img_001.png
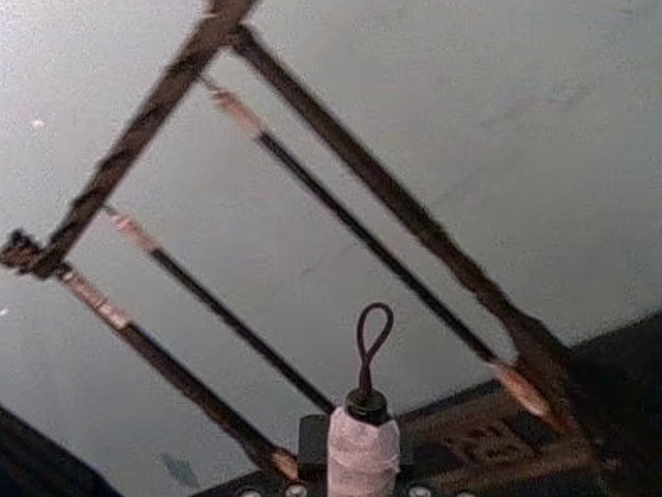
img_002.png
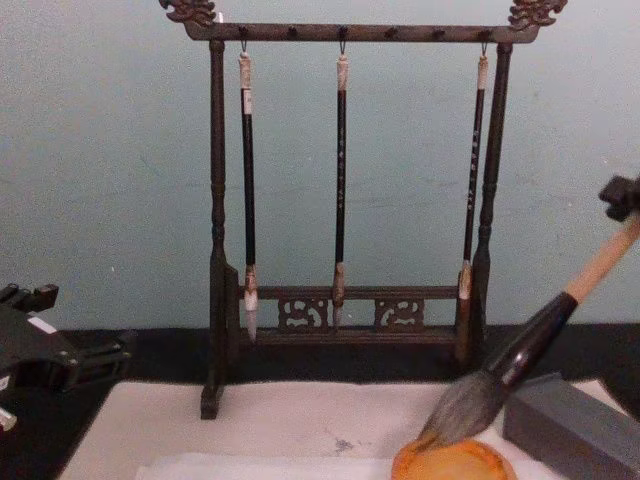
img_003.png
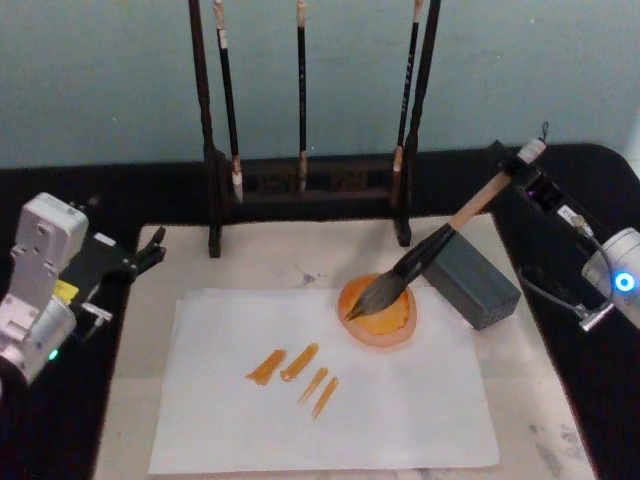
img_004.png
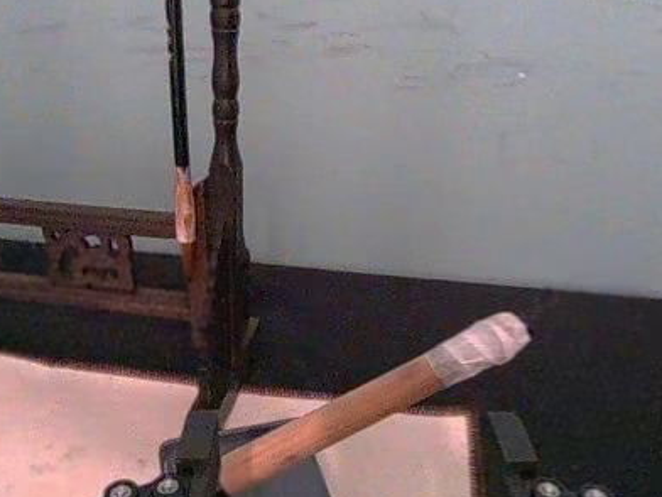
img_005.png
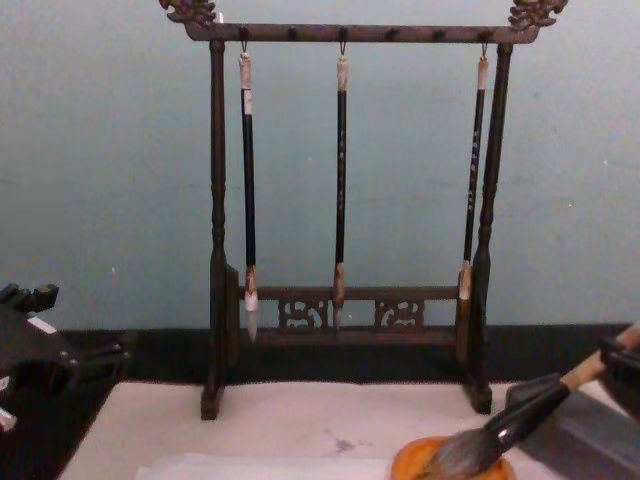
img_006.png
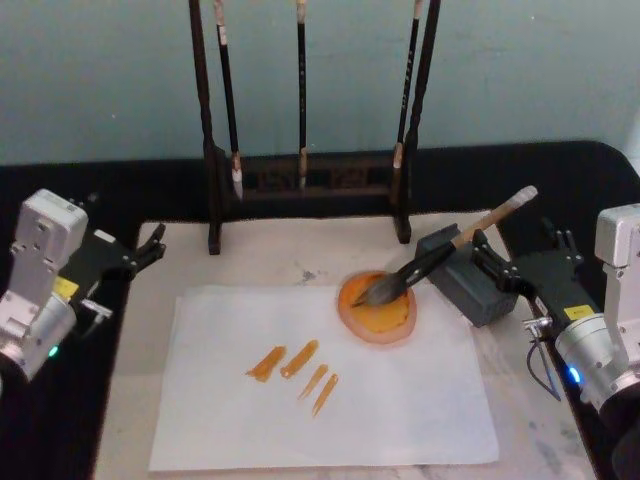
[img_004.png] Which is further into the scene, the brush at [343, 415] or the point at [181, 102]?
point at [181, 102]

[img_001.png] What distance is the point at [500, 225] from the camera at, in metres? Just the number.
0.484

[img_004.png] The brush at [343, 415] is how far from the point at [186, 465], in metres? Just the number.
0.092

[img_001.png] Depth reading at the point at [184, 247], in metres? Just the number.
0.632

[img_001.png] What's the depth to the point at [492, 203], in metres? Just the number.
0.475

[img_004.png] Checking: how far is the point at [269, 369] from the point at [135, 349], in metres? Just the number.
0.083

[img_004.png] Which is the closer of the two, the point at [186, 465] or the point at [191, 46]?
point at [186, 465]

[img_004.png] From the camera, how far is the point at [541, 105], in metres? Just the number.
0.439

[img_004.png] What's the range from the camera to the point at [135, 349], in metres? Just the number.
0.404

